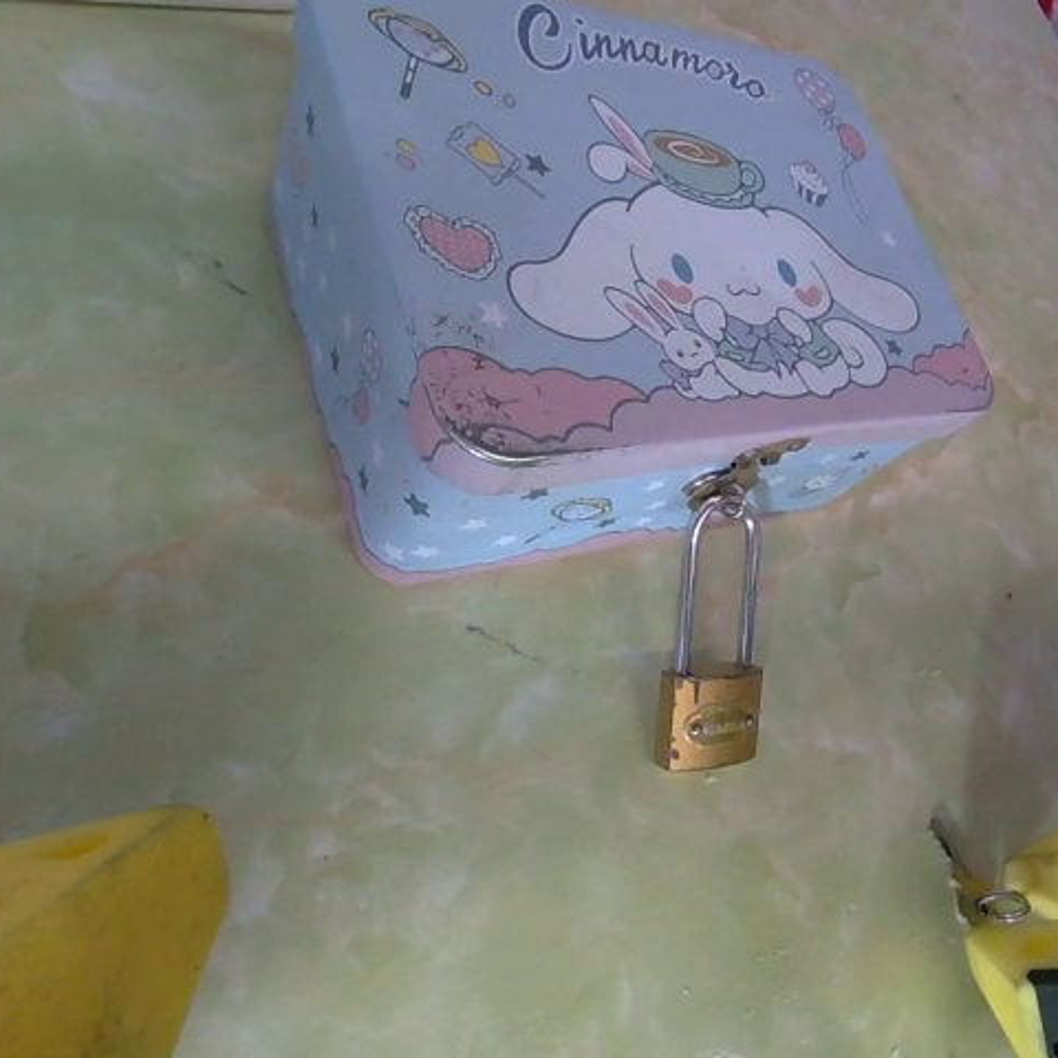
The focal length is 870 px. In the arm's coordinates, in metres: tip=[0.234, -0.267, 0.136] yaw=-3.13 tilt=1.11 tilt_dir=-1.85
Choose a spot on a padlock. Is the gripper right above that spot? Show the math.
Padlock: at (708, 715)
Spot straight below the gripper: (372, 900)
Error right in the picture ≈ 0.076 m
Error up in the picture ≈ 0.049 m
Picture right, in the arm's axes = (cos(yaw), sin(yaw)) = (cos(-3.13), sin(-3.13)) = (-1.000, -0.012)
Picture up, in the arm's axes = (-sin(yaw), cos(yaw)) = (0.012, -1.000)
Move = error right × picture right + error up × picture up = 0.076 × (-1.000, -0.012) + 0.049 × (0.012, -1.000) = (-0.075, -0.050) m
Goal = tip + move = (0.234, -0.267) + (-0.075, -0.050) = (0.159, -0.317) m
Length of the move = √((-0.075)² + (-0.050)²) = 0.090 m
Lined up (within 0.02 m)? 0.090 ≥ 0.02, so no
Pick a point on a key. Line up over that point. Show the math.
Key: at (968, 880)
Spot straight below the gripper: (372, 900)
Error right in the picture ≈ 0.184 m
Error up in the picture ≈ 0.019 m
Picture right, in the arm's axes = (cos(yaw), sin(yaw)) = (cos(-3.13), sin(-3.13)) = (-1.000, -0.012)
Picture up, in the arm's axes = (-sin(yaw), cos(yaw)) = (0.012, -1.000)
Move = error right × picture right + error up × picture up = 0.184 × (-1.000, -0.012) + 0.019 × (0.012, -1.000) = (-0.184, -0.021) m
Goal = tip + move = (0.234, -0.267) + (-0.184, -0.021) = (0.050, -0.288) m
Length of the move = √((-0.184)² + (-0.021)²) = 0.185 m
Already lined up (within 0.02 m)? 0.185 ≥ 0.02, so no
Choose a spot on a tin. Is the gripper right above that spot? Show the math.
Tin: at (622, 285)
Spot straight below the gripper: (372, 900)
Error right in the picture ≈ 0.015 m
Error up in the picture ≈ 0.122 m
Picture right, in the arm's axes = (cos(yaw), sin(yaw)) = (cos(-3.13), sin(-3.13)) = (-1.000, -0.012)
Picture up, in the arm's axes = (-sin(yaw), cos(yaw)) = (0.012, -1.000)
Move = error right × picture right + error up × picture up = 0.015 × (-1.000, -0.012) + 0.122 × (0.012, -1.000) = (-0.014, -0.122) m
Goal = tip + move = (0.234, -0.267) + (-0.014, -0.122) = (0.220, -0.389) m
Length of the move = √((-0.014)² + (-0.122)²) = 0.123 m
Lined up (within 0.02 m)? 0.123 ≥ 0.02, so no
